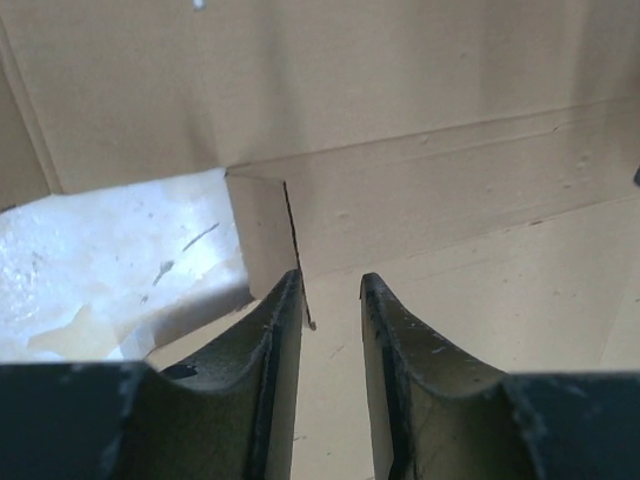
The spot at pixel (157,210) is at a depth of 0.19 meters.
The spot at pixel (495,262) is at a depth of 0.27 meters.
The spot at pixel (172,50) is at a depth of 0.16 meters.
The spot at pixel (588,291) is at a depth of 0.31 meters.
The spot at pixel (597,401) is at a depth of 0.03 meters.
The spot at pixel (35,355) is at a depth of 0.20 meters.
